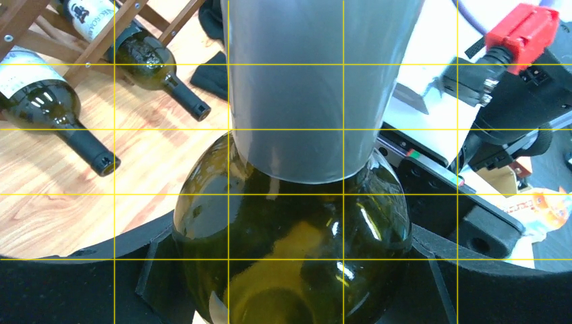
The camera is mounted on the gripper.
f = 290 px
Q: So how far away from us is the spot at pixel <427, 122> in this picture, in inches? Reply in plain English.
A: Seen from the camera, the spot at pixel <427, 122> lies at a depth of 6.4 inches.
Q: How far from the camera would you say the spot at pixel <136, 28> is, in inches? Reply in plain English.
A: The camera is separated from the spot at pixel <136, 28> by 16.5 inches.
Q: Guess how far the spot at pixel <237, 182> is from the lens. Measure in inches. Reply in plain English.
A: The spot at pixel <237, 182> appears at a camera distance of 3.0 inches.
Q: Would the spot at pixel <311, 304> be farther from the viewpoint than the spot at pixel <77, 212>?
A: no
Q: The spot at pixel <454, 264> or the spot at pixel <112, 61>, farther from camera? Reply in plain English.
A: When the spot at pixel <454, 264> and the spot at pixel <112, 61> are compared by camera distance, the farther is the spot at pixel <112, 61>.
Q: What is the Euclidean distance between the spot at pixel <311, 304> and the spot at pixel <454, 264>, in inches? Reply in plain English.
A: The straight-line distance between the spot at pixel <311, 304> and the spot at pixel <454, 264> is 1.4 inches.
